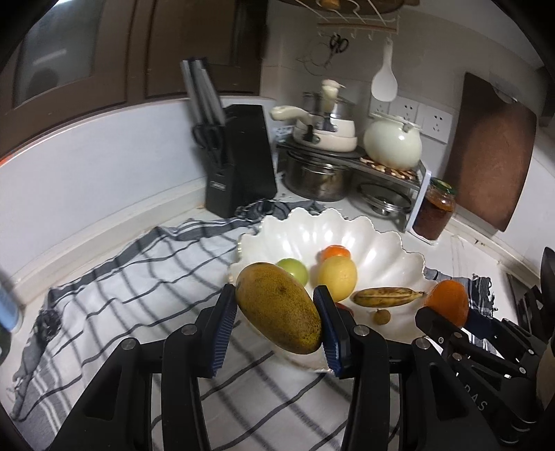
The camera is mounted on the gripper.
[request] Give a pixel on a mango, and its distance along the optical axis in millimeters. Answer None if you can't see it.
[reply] x=277, y=306, 91 millimeters
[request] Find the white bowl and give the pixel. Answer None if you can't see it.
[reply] x=382, y=243
